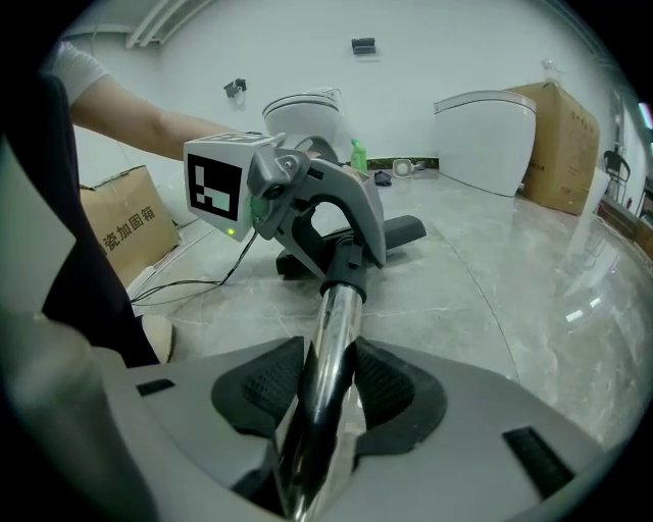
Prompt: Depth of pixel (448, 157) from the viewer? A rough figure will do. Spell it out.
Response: seventy-one centimetres

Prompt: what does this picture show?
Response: a gripper holding the shiny metal tube of a grey and black device in a white room with a tiled floor, with someone's arm reaching in from the left.

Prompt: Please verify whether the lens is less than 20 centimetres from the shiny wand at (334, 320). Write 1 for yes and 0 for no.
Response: 1

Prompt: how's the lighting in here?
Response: bright, with reflections on the floor

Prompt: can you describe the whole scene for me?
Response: a gripper with dark ribbed pads is holding a shiny metal tube attached to a grey and black device, on a glossy tiled floor in a white-walled room. a person's arm reaches in from the left near a white box with a black and white marker on it. there are cardboard boxes on both sides, plus rounded white fixtures and a green bottle in the background.

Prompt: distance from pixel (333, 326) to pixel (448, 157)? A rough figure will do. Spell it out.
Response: one hundred nineteen centimetres

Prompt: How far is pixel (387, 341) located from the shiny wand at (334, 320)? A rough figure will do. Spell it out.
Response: ten centimetres

